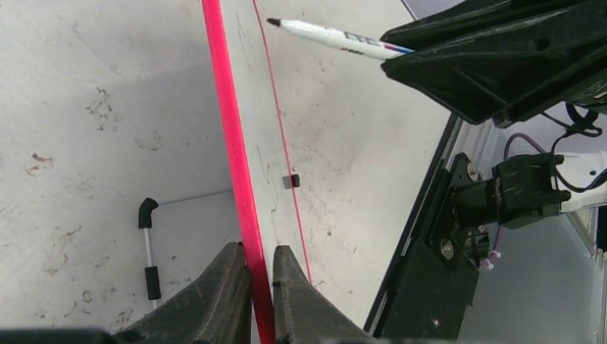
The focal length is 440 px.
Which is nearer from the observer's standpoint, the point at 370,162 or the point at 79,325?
the point at 79,325

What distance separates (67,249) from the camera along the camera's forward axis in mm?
313

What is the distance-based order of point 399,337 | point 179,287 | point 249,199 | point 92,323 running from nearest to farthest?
1. point 249,199
2. point 92,323
3. point 179,287
4. point 399,337

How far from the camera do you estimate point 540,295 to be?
31.11 inches

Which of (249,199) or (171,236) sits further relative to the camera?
(171,236)

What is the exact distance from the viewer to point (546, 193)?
55.0 cm

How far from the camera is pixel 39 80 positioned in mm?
334

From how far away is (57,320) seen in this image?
29.5 centimetres

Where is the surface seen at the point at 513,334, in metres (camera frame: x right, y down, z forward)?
(0.331, 0.256, 0.696)

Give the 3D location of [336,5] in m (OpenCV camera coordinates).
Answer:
(0.043, -0.224, 0.618)

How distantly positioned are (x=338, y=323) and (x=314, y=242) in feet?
1.304

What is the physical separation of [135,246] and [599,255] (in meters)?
1.076

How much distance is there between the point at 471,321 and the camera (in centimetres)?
63.1

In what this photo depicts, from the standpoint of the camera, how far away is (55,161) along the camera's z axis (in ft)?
1.065

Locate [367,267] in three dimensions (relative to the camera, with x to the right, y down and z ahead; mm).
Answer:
(75, 113, 520)

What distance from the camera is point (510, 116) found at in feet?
0.979

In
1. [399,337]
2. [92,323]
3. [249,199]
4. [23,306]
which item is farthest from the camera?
[399,337]

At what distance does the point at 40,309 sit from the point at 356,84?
1.487 ft

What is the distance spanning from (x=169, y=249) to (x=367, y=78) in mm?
378

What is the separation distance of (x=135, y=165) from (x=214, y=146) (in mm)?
84

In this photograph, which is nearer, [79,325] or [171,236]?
[79,325]

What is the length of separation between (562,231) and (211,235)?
0.820 meters

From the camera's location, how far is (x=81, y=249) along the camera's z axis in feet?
1.047
